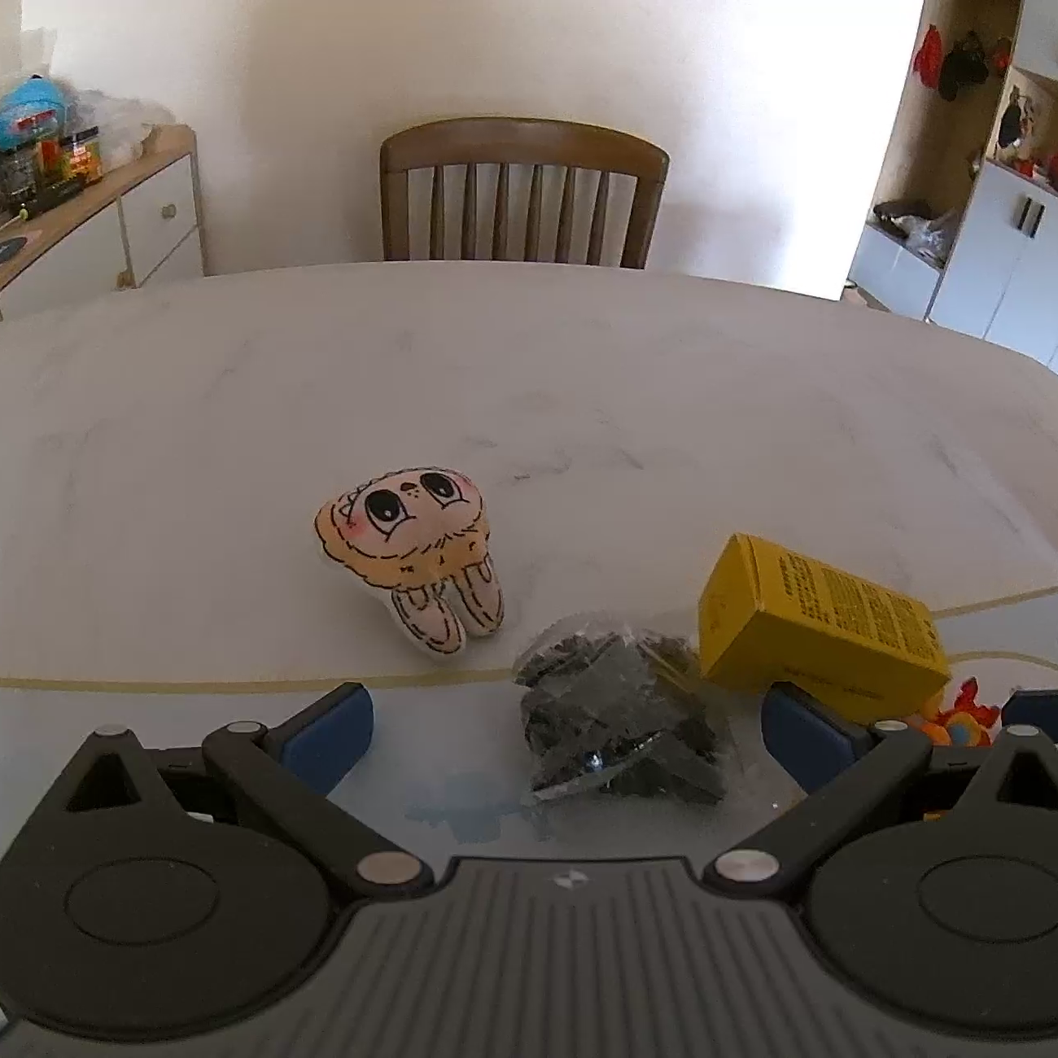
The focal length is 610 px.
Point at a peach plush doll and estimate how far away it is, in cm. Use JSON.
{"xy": [412, 562], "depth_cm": 15.8}
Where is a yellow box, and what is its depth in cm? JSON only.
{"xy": [818, 628], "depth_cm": 14.0}
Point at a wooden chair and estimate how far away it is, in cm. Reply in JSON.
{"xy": [524, 142], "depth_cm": 78.5}
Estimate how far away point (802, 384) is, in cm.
31.3
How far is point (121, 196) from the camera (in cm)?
49.2
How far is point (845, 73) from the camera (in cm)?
80.6
